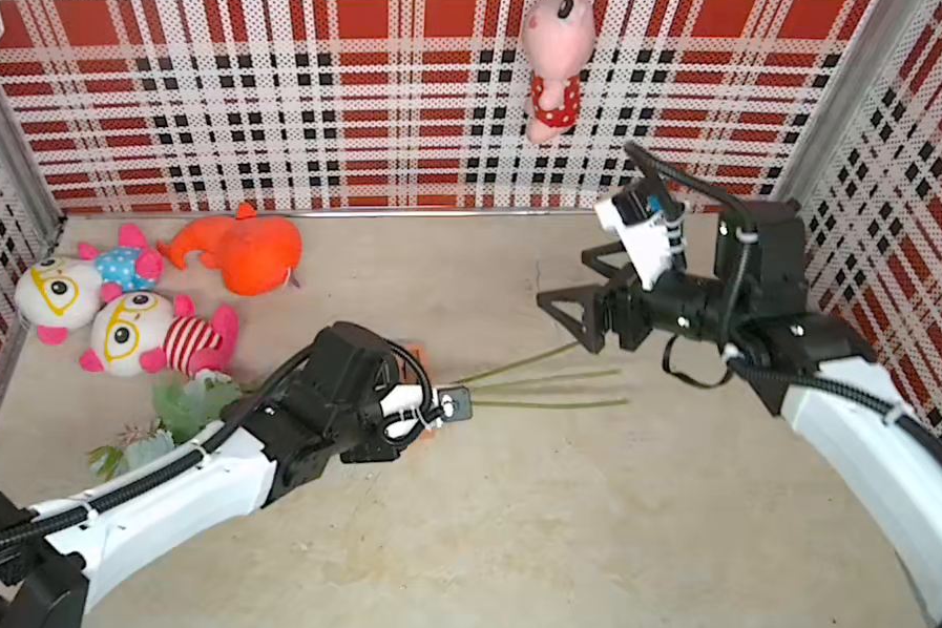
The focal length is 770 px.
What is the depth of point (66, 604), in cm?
42.4
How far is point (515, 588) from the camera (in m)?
0.876
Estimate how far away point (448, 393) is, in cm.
73.8
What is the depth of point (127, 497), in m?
0.495
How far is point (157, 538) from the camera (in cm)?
50.5
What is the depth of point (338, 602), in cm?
86.1
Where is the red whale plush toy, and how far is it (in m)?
(253, 252), 1.098 m
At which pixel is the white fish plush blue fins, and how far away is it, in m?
(55, 292), 1.046 m
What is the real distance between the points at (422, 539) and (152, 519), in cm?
46.8
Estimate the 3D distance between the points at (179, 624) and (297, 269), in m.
0.504
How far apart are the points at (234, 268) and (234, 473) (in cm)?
58.5
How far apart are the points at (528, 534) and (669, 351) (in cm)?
31.1
